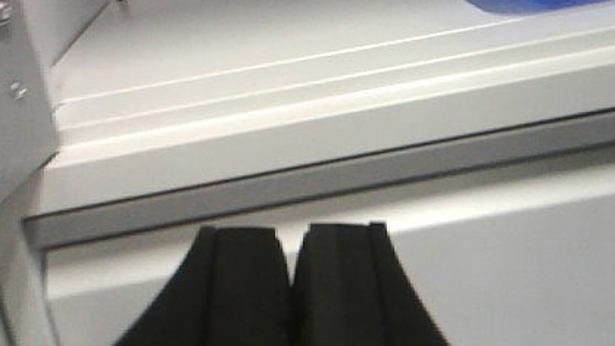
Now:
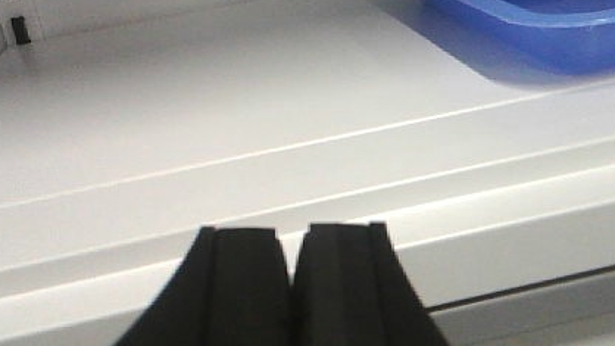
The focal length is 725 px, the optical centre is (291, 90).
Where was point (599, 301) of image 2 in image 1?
[544, 144]
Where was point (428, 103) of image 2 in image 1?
[439, 26]
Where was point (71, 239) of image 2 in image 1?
[193, 99]
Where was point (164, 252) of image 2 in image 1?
[255, 105]
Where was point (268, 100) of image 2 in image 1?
[322, 29]
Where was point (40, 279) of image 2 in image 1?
[176, 118]
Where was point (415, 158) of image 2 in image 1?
[424, 54]
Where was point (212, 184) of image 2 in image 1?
[284, 72]
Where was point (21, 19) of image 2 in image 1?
out of view
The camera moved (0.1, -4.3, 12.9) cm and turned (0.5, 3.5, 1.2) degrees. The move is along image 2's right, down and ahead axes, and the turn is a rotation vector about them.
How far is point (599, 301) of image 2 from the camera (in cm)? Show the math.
Same point in image 1: (544, 144)
Lens distortion: small
With the camera's turn undone = (544, 144) rotated by (-0.5, -3.5, -1.2) degrees = (497, 145)
Shift in y = 145 - 301 = -156 px
Pixels from centre = 145 - 90 = 55 px
Depth = (focal length · move down - pixels from centre · move ahead) / shift = (725 · (-4.3) - 55 · 12.9) / (-156) = (-3117.5 - 709.5) / (-156) = -3827 / (-156) = 24.5 cm
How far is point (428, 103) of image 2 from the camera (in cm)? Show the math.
Same point in image 1: (439, 26)
Lens distortion: small
With the camera's turn undone = (439, 26) rotated by (-0.5, -3.5, -1.2) degrees = (392, 30)
Shift in y = 30 - 103 = -73 px
Pixels from centre = 30 - 90 = -60 px
Depth = (focal length · move down - pixels from centre · move ahead) / shift = (725 · (-4.3) - (-60) · 12.9) / (-73) = (-3117.5 - (-774)) / (-73) = -2343.5 / (-73) = 32.1 cm
